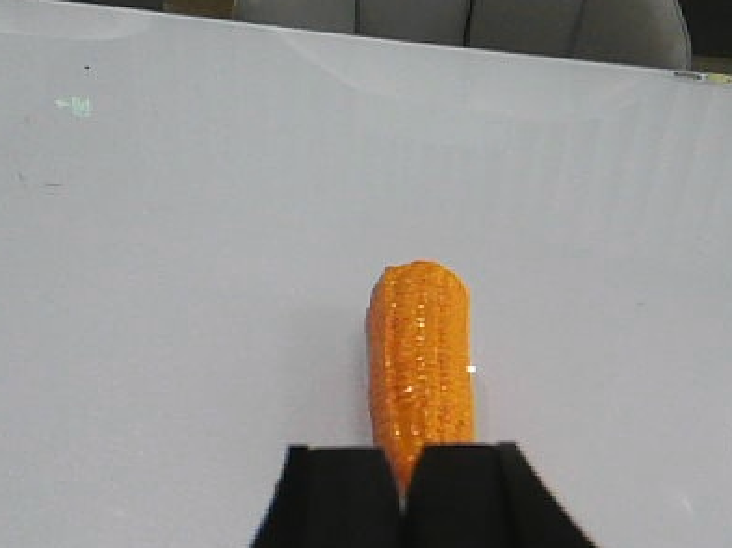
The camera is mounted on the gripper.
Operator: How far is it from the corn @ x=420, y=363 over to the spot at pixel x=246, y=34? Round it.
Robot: ~0.58 meters
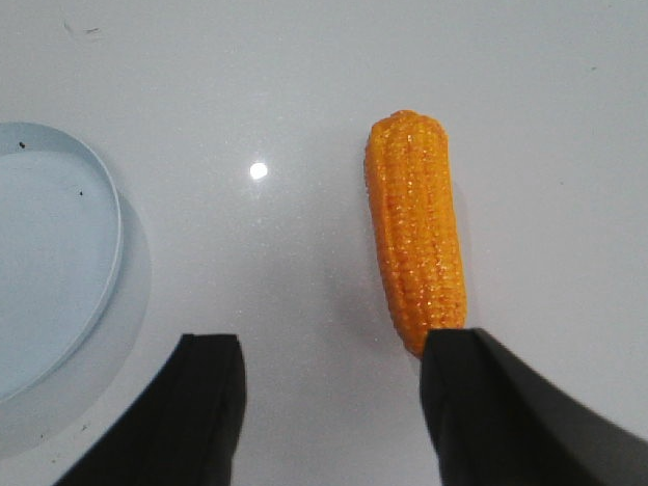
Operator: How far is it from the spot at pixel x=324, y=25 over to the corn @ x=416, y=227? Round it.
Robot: ~0.19 meters
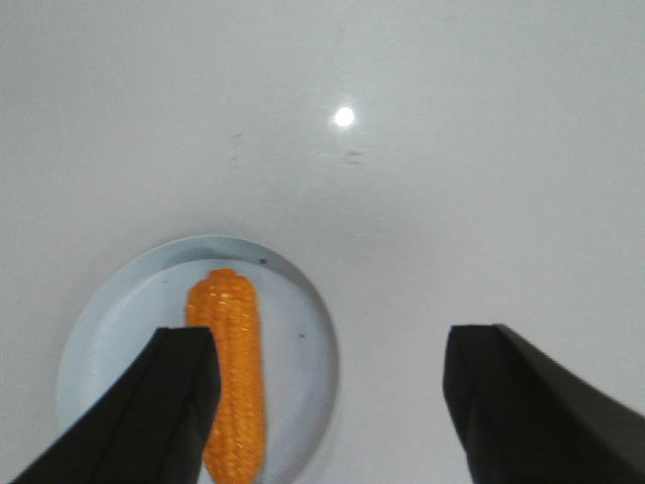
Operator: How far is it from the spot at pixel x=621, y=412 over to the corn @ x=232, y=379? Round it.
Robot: ~0.25 meters
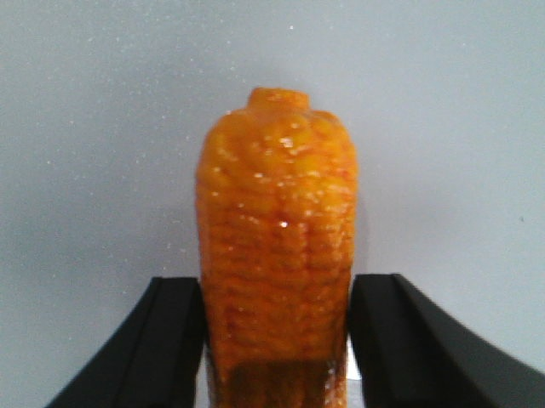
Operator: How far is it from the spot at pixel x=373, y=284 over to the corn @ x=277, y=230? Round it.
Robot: ~0.03 meters
